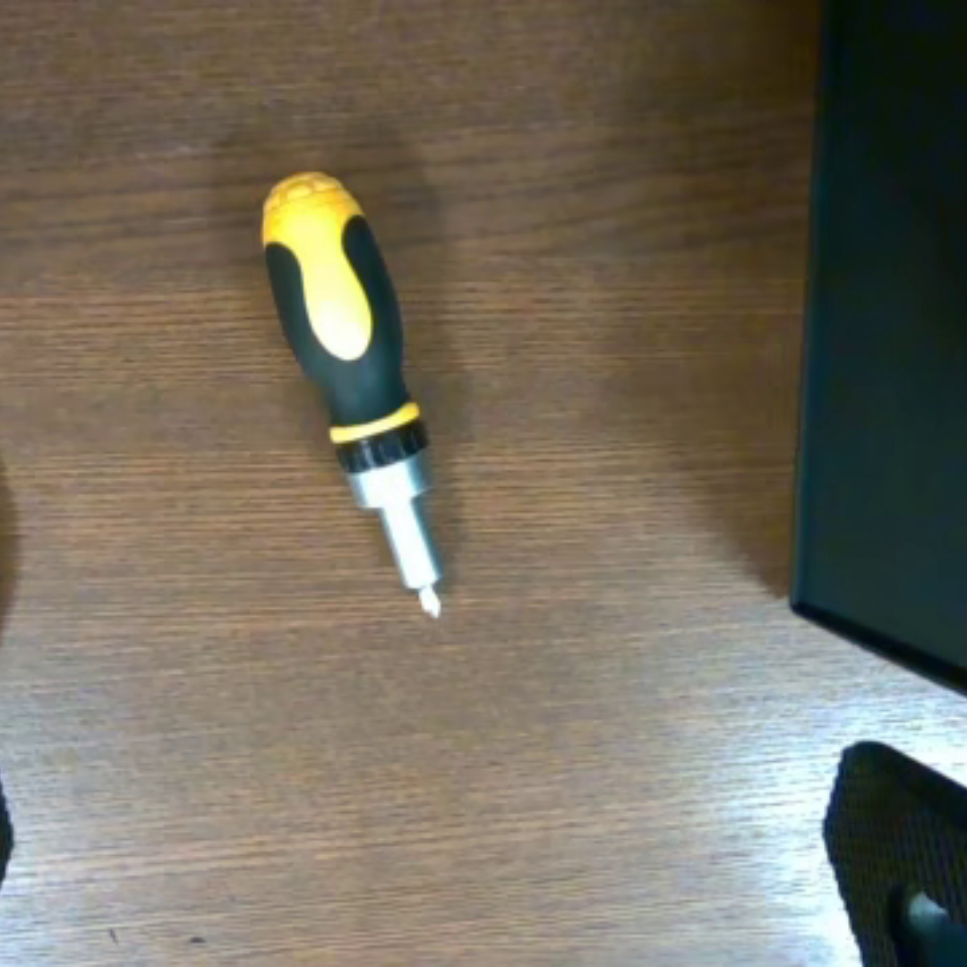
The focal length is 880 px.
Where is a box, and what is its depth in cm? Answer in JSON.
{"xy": [962, 173], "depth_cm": 18.6}
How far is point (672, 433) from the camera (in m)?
0.250
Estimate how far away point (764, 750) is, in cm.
25.9
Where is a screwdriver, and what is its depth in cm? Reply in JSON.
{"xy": [334, 294], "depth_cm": 21.2}
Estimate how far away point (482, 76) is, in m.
0.239
